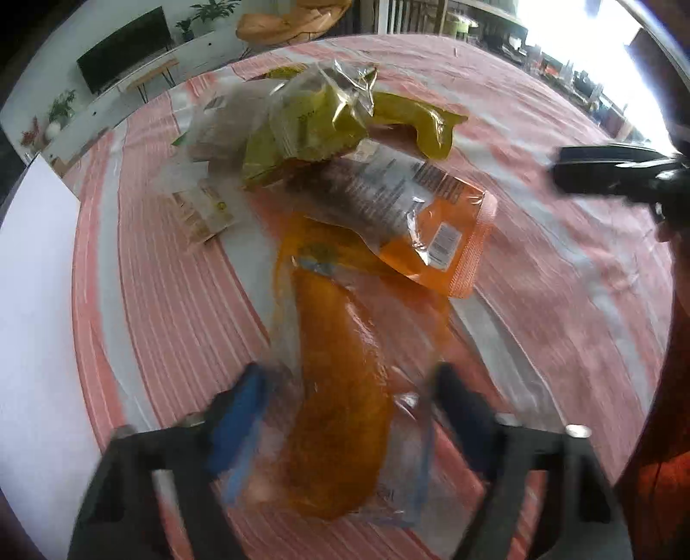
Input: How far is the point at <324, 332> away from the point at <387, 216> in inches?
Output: 2.9
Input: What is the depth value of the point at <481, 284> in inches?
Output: 5.8
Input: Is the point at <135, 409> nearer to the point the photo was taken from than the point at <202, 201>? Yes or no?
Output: yes
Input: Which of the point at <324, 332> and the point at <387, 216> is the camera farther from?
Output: point at <387, 216>
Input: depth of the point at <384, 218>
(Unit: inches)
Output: 5.6
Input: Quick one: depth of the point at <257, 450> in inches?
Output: 4.3
